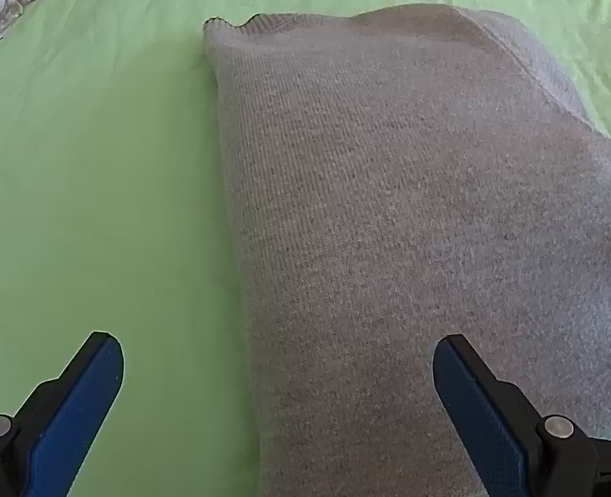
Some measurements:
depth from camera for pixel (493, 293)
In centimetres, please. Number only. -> 15.2
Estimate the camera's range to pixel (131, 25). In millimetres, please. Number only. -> 327
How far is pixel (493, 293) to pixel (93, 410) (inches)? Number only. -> 5.5
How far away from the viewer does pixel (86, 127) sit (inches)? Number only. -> 10.7
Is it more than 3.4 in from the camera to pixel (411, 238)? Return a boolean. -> true
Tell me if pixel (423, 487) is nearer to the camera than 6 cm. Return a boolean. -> false
